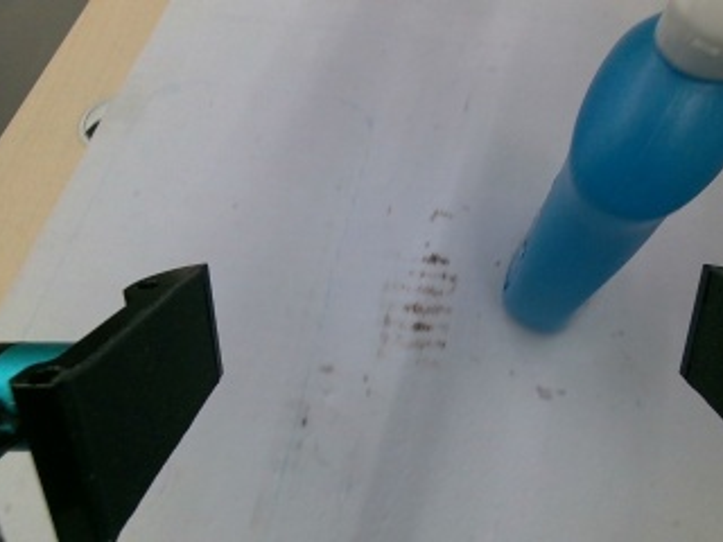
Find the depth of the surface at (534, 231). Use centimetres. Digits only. 22.7
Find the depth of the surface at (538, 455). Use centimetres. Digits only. 26.0
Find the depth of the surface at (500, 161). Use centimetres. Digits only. 33.7
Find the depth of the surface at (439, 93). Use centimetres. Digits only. 36.6
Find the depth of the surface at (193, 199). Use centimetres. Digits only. 34.9
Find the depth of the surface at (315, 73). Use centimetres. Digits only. 38.6
